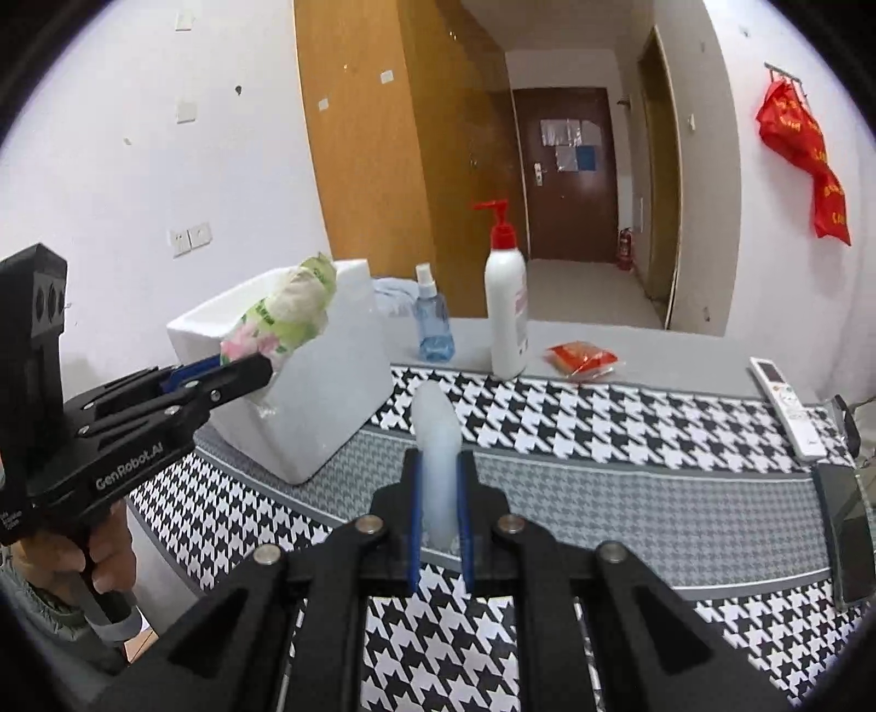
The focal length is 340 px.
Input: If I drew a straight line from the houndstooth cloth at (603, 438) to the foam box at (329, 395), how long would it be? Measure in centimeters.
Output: Approximately 25.6cm.
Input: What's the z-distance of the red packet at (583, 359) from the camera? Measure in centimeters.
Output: Approximately 35.5cm.
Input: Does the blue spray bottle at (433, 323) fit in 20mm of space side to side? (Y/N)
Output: N.
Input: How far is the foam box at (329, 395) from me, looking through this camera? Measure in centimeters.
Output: Approximately 29.5cm.
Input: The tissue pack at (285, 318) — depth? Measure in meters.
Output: Approximately 0.169m.
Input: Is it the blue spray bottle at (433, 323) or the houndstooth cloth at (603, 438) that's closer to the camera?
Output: The houndstooth cloth.
